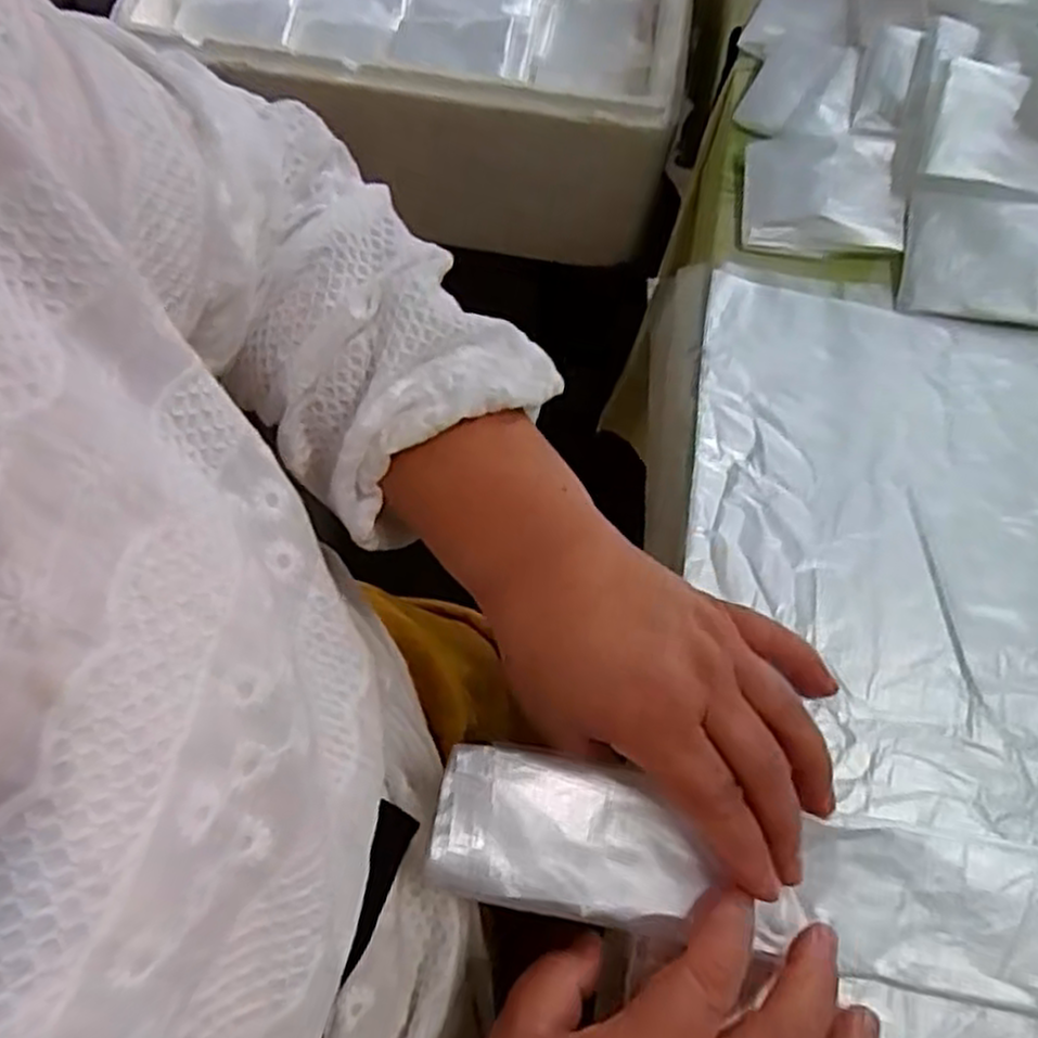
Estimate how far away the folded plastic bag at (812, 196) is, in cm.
46.2
